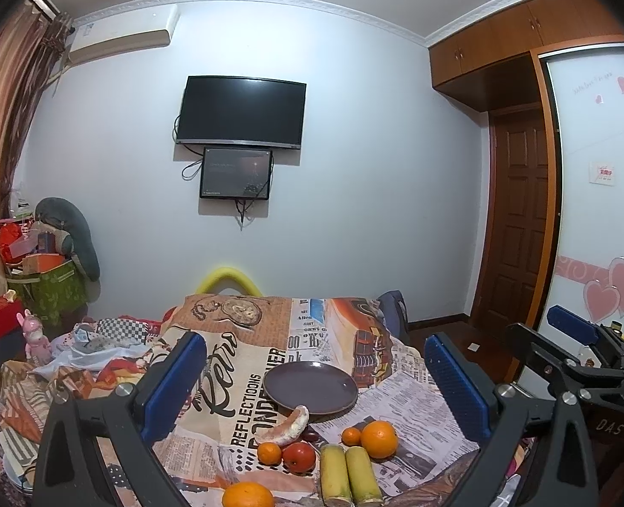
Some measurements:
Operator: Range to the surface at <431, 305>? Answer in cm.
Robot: 206.0 centimetres
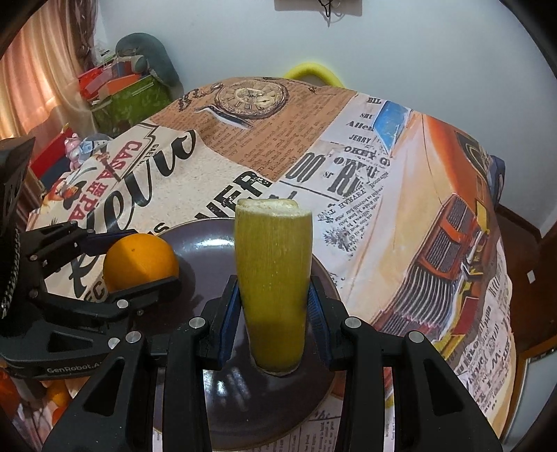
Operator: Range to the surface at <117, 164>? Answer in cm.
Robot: 27.5 centimetres
